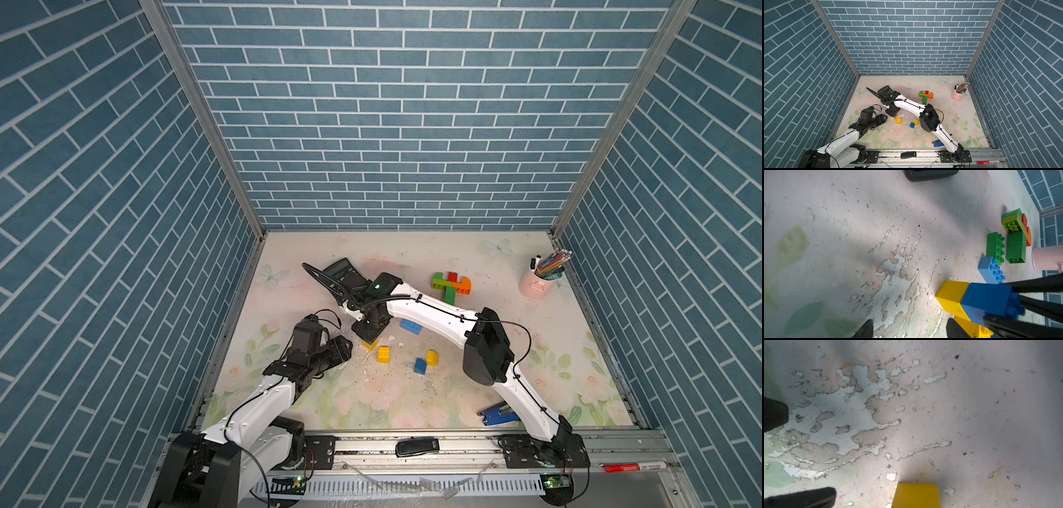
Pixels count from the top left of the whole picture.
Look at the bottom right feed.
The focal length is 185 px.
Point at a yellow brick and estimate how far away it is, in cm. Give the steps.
Position in the image: (916, 496)
Edges: (894, 496), (939, 497)
Span in the image = √((939 - 894)² + (497 - 496)²) = 45 px
True span ≈ 3.1 cm
Depth = focal length · true span / span in the image = 185 · 3.1 / 45 = 12.7 cm
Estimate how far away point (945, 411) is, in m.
0.137
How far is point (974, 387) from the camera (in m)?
0.133
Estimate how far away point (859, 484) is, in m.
0.153
